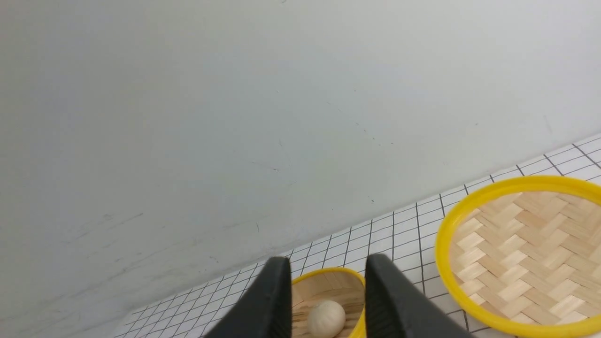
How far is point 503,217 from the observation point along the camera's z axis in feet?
1.82

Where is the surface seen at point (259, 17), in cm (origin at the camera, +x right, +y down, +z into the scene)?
(-8.9, -28.4, 75.8)

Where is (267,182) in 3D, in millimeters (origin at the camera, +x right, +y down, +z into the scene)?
(-89, 12, 907)

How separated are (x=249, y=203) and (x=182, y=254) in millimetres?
239

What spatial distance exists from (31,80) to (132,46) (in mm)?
262

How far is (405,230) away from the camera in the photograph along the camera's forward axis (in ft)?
2.54

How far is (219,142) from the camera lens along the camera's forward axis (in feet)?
2.91

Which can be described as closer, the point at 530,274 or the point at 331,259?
the point at 530,274

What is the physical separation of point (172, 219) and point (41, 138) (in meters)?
0.34

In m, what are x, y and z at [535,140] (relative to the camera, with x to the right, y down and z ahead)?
(0.404, -0.065, 0.765)

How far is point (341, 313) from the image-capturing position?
0.56 meters

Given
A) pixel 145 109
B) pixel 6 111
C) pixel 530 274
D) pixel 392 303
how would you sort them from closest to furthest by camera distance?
pixel 392 303
pixel 530 274
pixel 145 109
pixel 6 111

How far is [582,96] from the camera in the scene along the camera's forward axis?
0.72 metres

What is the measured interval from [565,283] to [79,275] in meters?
1.12

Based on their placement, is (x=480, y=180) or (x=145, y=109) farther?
(x=145, y=109)

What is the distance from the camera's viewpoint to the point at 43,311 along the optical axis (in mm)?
1220

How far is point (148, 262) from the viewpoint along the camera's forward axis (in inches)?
42.03

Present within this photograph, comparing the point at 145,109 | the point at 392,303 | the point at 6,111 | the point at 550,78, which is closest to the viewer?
the point at 392,303

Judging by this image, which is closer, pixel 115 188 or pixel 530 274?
pixel 530 274

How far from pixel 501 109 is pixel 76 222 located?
3.245 feet

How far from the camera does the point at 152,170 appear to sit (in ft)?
3.11

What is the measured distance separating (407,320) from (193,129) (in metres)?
0.85

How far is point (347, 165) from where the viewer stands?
2.806ft
